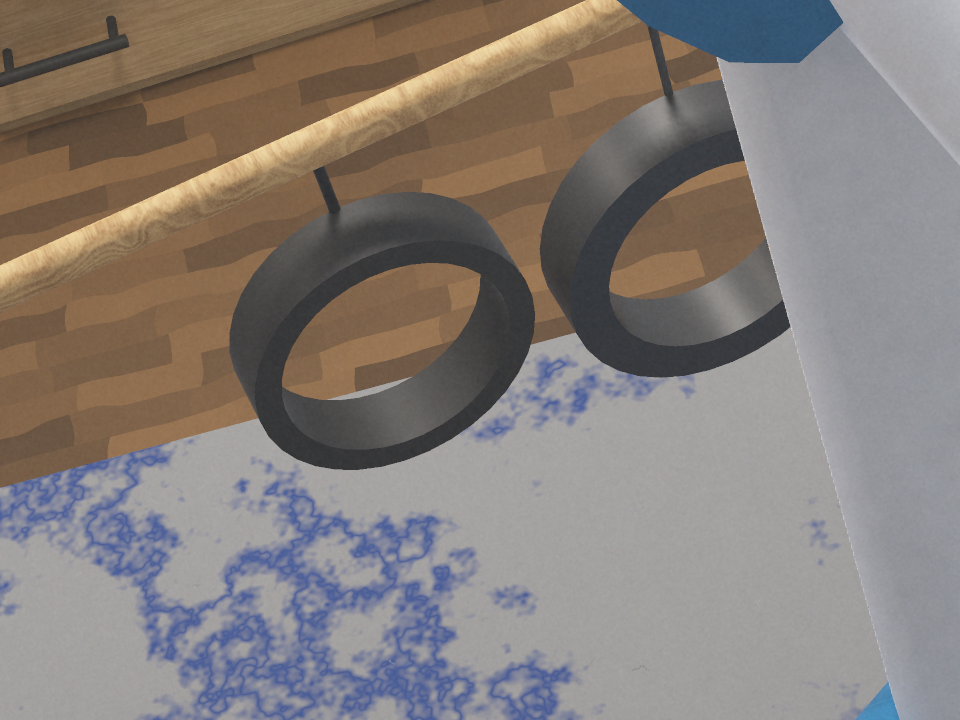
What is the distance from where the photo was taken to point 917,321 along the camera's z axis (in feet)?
2.17

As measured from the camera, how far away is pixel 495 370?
2.975ft

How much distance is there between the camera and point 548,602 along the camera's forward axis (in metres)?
1.14

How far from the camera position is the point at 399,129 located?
84.6 centimetres

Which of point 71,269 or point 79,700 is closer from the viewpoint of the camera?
point 71,269

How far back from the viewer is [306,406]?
910 mm

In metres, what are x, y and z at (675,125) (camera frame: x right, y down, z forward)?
(0.060, -0.072, 0.876)

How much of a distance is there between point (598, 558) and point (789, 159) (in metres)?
0.53

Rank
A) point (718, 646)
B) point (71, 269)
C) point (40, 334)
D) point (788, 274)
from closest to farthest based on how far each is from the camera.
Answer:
point (788, 274) < point (71, 269) < point (718, 646) < point (40, 334)

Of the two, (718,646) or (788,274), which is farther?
(718,646)

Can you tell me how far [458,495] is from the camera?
118.7cm

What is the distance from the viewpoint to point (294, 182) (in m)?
2.22

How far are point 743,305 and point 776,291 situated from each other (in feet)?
0.04

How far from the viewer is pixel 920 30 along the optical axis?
1.702ft

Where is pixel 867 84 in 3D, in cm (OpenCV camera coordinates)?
(8.2, -5.8, 60.5)

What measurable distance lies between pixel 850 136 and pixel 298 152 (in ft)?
0.85

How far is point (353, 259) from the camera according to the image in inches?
33.49

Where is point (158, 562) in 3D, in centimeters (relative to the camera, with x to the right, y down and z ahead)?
(-13.5, 8.5, 120.0)

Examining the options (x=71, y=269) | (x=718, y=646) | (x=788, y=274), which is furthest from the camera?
(x=718, y=646)

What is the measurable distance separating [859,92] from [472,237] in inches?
10.81

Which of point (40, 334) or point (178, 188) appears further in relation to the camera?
point (40, 334)

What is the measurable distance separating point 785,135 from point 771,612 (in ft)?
1.68

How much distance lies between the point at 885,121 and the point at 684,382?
58.9cm
